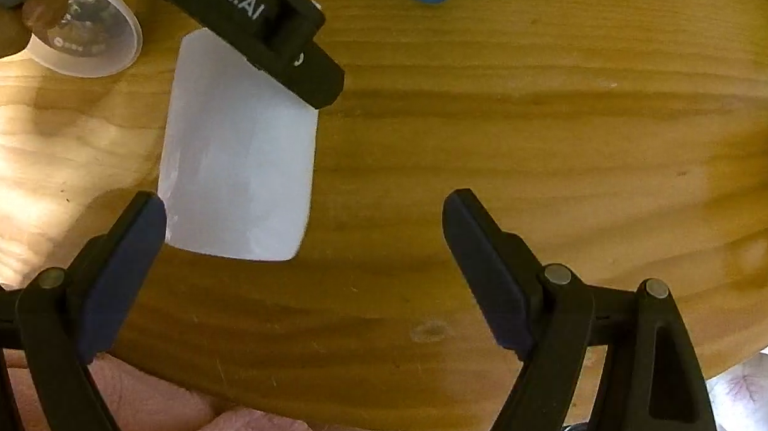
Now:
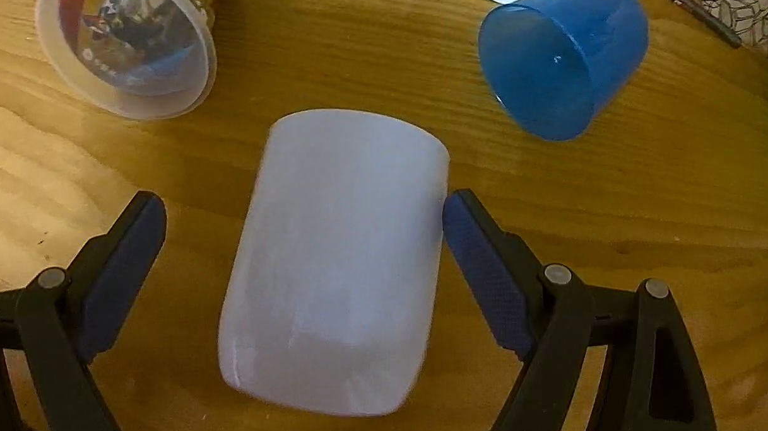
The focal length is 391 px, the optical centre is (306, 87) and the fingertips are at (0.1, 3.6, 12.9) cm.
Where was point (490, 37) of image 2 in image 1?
out of view
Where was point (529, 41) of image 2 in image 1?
out of view
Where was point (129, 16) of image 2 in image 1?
[84, 1]
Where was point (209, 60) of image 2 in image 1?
[131, 17]
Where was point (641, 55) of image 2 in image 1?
out of view
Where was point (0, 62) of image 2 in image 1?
[3, 72]
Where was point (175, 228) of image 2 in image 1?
[145, 146]
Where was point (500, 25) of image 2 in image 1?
out of view
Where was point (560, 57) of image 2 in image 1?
out of view
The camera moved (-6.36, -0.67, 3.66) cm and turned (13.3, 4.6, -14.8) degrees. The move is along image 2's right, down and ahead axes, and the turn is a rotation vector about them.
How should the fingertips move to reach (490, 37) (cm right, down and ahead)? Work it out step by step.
Same point in image 1: out of view, so can't triangulate
Depth by eye ≈ 17.5 cm
Right of the camera ≈ 9.0 cm
Down from the camera ≈ -2.5 cm
Offset = (right, down, depth) − fingertips = (9.0, -2.5, 17.5) − (0.1, 3.6, 12.9) = (8.9, -6.1, 4.6) cm
Between the fingers? no
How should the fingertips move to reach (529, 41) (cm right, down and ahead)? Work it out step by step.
Same point in image 1: out of view, so can't triangulate
Depth by eye ≈ 15.5 cm
Right of the camera ≈ 10.1 cm
Down from the camera ≈ -2.1 cm
Offset = (right, down, depth) − fingertips = (10.1, -2.1, 15.5) − (0.1, 3.6, 12.9) = (10.0, -5.7, 2.6) cm
Between the fingers? no
